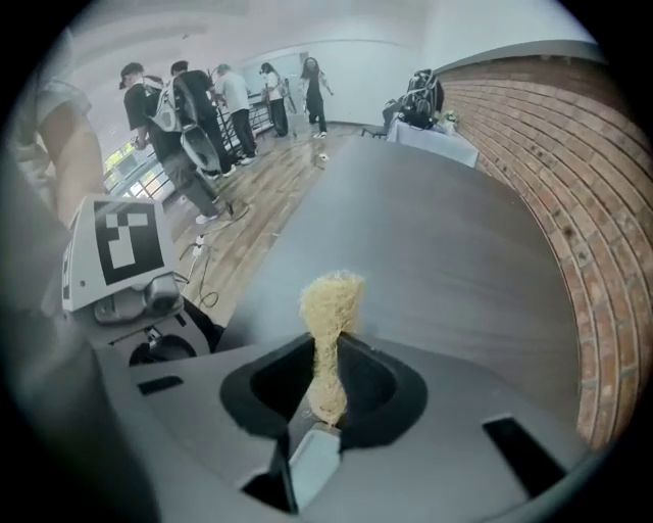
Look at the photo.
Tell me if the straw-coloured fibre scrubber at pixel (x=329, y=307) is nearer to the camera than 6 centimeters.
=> No.
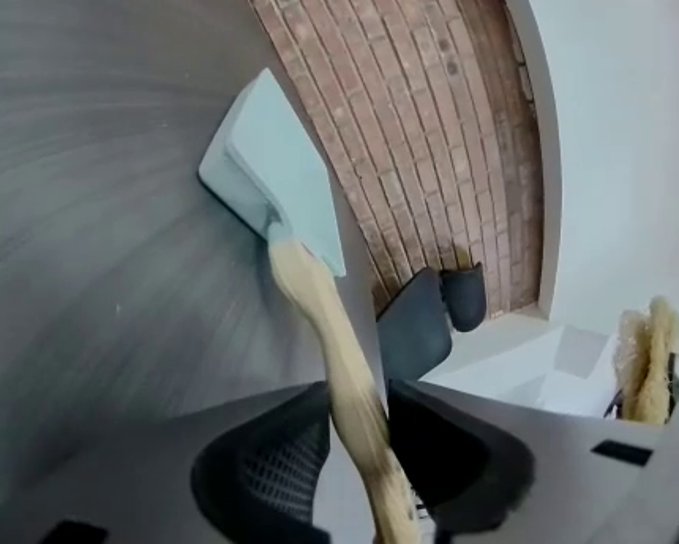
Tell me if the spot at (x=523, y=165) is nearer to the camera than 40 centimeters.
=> No.
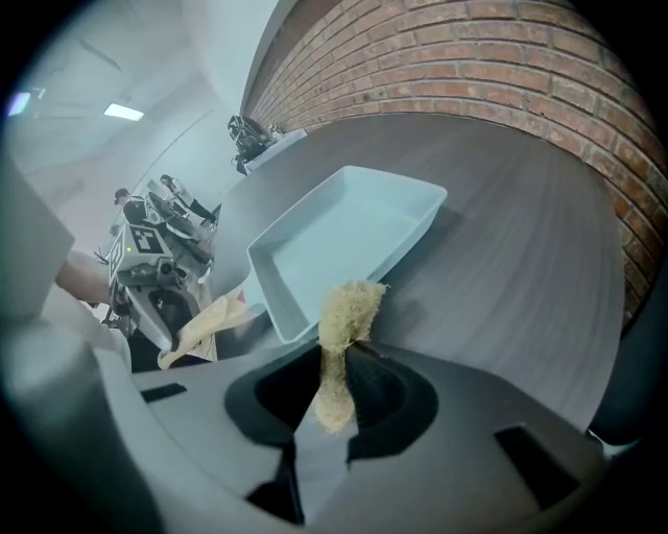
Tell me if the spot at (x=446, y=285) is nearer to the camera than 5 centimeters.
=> No.
